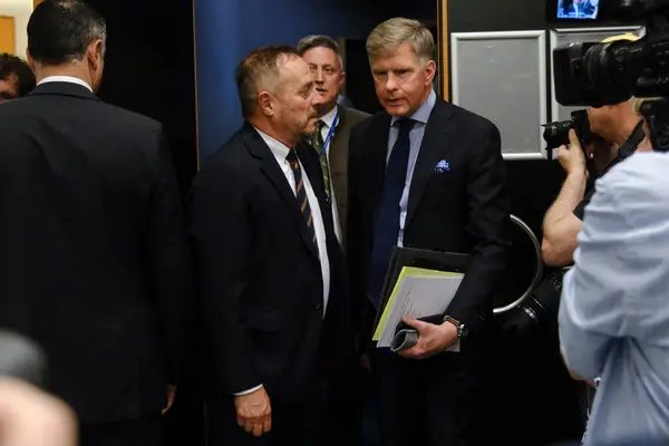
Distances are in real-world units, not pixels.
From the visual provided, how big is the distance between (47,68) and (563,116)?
1.86 metres

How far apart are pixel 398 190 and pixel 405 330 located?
1.37ft

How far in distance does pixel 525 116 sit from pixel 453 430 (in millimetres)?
1228

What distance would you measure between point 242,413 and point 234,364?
0.45 feet

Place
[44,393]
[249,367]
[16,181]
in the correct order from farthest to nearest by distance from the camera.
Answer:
[249,367]
[16,181]
[44,393]

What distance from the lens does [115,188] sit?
2.06m

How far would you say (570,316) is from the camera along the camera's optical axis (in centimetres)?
134

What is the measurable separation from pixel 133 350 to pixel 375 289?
2.57 feet

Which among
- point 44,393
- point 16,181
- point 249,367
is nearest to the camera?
point 44,393

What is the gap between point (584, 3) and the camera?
3.16 m

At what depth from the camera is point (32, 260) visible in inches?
79.7

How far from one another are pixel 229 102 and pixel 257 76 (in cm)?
98

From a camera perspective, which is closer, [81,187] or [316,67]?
[81,187]

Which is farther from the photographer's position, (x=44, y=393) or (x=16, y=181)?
(x=16, y=181)

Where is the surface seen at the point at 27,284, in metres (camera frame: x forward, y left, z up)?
(2.03, 0.69, -0.14)

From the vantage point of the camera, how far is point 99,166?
2045mm

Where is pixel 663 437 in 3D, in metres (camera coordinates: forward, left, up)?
(1.27, -0.46, -0.30)

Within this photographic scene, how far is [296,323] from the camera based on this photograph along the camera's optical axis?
2.45 meters

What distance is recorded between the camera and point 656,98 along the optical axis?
1.62 meters

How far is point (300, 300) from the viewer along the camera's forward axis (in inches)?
96.4

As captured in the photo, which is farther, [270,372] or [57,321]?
[270,372]

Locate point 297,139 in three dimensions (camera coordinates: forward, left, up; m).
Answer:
(2.61, 0.11, 0.24)

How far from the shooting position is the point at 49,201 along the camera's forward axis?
202 centimetres
